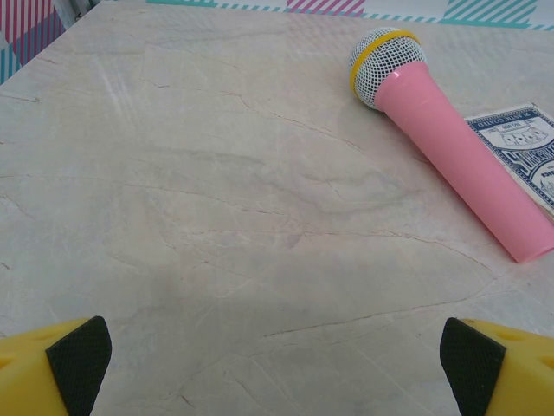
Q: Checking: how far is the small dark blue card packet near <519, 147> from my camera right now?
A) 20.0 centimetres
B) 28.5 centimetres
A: A)
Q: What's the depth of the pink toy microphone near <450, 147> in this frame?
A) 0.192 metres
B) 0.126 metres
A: A)
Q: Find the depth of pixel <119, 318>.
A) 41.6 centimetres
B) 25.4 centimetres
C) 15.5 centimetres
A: C)
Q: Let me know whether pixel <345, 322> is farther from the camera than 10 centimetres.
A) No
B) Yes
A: B)
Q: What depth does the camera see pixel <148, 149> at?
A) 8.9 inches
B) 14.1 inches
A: A)
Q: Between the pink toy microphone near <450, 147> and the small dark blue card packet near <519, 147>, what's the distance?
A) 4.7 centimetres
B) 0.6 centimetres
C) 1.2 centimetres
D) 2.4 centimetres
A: A)
